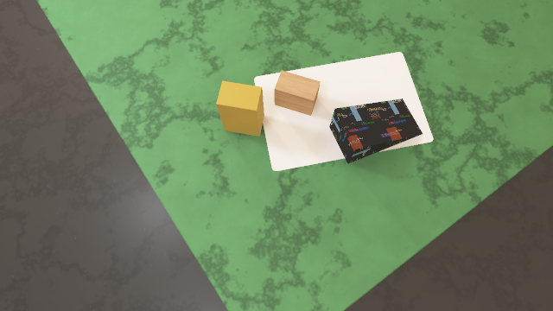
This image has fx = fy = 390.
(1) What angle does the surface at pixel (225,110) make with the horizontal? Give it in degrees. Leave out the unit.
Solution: 89
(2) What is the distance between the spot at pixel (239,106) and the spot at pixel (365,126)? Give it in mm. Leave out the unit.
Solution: 228
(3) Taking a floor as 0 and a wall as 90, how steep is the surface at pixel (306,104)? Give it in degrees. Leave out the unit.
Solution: 90
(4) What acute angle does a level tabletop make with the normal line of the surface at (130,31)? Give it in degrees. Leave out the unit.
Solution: 90
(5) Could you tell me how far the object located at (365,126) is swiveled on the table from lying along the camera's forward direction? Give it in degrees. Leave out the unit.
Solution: 68
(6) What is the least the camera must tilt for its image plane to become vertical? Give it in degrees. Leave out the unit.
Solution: 70
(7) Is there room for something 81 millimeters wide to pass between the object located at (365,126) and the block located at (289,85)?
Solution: nope
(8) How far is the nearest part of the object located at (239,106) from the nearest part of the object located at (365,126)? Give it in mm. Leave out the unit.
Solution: 130
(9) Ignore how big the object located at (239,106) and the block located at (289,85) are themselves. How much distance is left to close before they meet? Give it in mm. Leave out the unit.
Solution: 31
